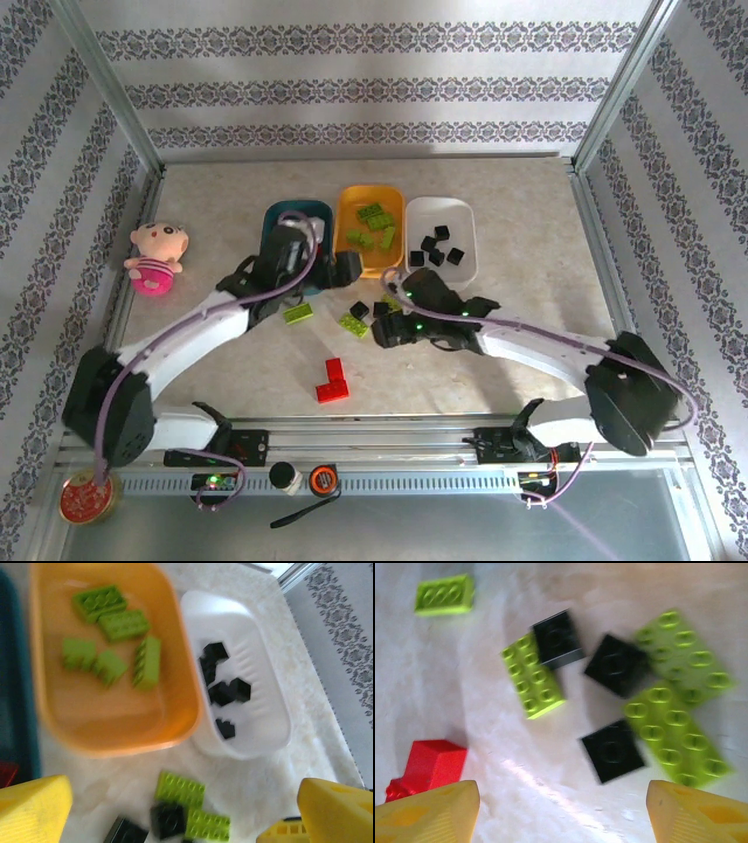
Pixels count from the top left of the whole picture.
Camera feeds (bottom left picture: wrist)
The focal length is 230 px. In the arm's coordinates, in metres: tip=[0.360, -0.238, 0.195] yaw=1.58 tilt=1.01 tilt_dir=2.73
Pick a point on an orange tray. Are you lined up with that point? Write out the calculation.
Orange tray: pixel (111, 732)
Spot straight below the gripper: (87, 800)
Error right in the picture ≈ 0.013 m
Error up in the picture ≈ 0.072 m
Picture right, in the arm's axes = (cos(yaw), sin(yaw)) = (cos(1.58), sin(1.58)) = (-0.009, 1.000)
Picture up, in the arm's axes = (-sin(yaw), cos(yaw)) = (-1.000, -0.009)
Move = error right × picture right + error up × picture up = 0.013 × (-0.009, 1.000) + 0.072 × (-1.000, -0.009) = (-0.072, 0.012) m
Goal = tip + move = (0.360, -0.238) + (-0.072, 0.012) = (0.288, -0.226) m
Length of the move = √((-0.072)² + 0.012²) = 0.073 m
Lined up (within 0.02 m)? 0.073 ≥ 0.02, so no
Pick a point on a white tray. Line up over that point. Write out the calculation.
White tray: pixel (268, 732)
Spot straight below the gripper: (87, 800)
Error right in the picture ≈ 0.253 m
Error up in the picture ≈ 0.108 m
Picture right, in the arm's axes = (cos(yaw), sin(yaw)) = (cos(1.58), sin(1.58)) = (-0.009, 1.000)
Picture up, in the arm's axes = (-sin(yaw), cos(yaw)) = (-1.000, -0.009)
Move = error right × picture right + error up × picture up = 0.253 × (-0.009, 1.000) + 0.108 × (-1.000, -0.009) = (-0.110, 0.252) m
Goal = tip + move = (0.360, -0.238) + (-0.110, 0.252) = (0.250, 0.014) m
Length of the move = √((-0.110)² + 0.252²) = 0.275 m
Lined up before the move (within 0.02 m)? 0.275 ≥ 0.02, so no
